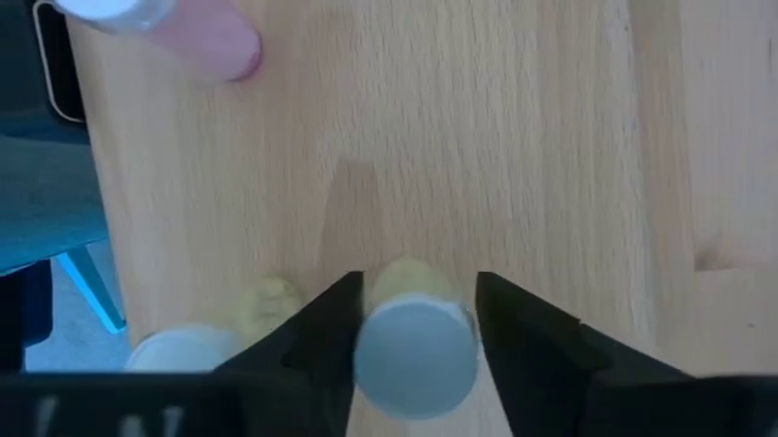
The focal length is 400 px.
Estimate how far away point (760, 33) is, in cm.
16.9
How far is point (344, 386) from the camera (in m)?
0.077
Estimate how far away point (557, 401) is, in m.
0.067
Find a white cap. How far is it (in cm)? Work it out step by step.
Location: (417, 344)
Endpoints: (354, 356), (475, 356)
Span in the image = 475 - 354 = 121 px
Physical span ≈ 2.4 cm
Depth = focal length × physical span / span in the image = 400 × 2.4 / 121 = 7.9 cm
